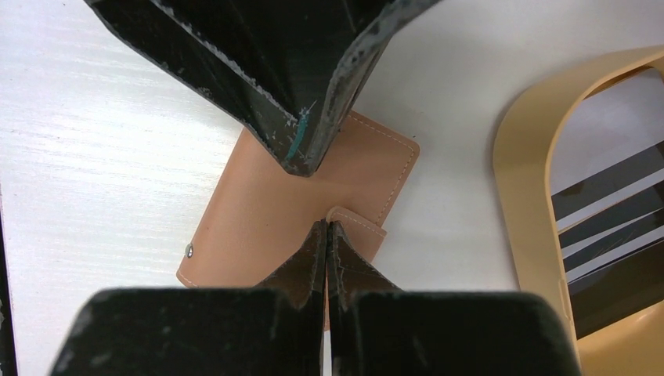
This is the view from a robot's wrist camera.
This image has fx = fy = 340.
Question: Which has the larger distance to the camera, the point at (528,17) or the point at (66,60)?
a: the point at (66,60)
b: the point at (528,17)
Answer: b

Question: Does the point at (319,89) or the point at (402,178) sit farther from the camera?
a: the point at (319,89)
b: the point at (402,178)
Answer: b

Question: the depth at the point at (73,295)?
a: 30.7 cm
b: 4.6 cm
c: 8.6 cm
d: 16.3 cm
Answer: d

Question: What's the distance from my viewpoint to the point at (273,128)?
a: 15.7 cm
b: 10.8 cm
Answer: b

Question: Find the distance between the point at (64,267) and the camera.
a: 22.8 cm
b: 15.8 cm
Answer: b

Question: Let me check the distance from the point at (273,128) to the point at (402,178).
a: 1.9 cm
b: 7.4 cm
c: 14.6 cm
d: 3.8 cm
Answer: b

